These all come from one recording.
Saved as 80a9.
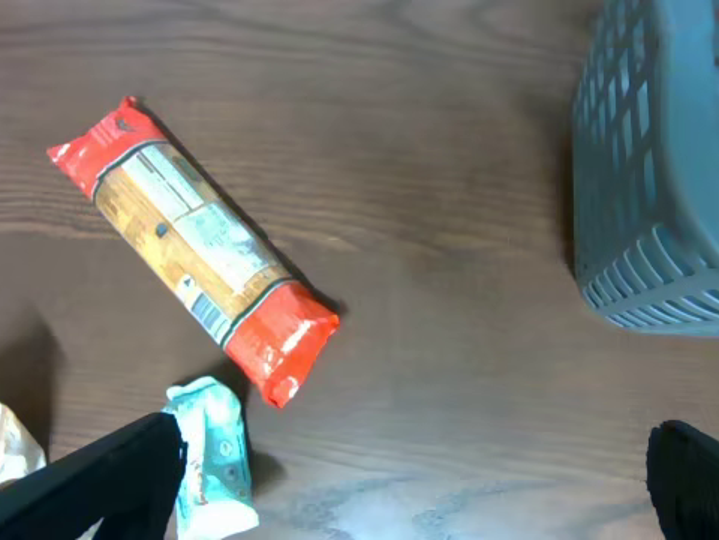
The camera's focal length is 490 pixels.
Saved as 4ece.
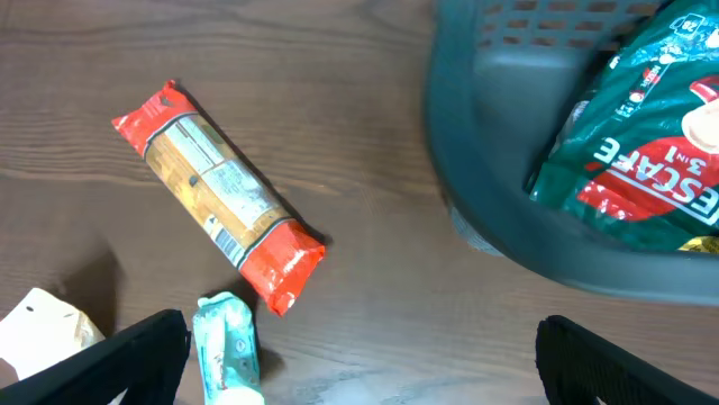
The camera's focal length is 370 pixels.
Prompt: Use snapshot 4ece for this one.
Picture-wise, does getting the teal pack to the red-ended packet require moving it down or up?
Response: Up

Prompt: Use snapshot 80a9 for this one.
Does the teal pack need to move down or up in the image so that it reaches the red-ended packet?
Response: Up

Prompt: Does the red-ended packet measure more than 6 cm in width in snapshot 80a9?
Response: Yes

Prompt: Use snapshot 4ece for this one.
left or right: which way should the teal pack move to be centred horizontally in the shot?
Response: Right

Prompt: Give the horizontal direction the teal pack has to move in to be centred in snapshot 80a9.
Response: Right

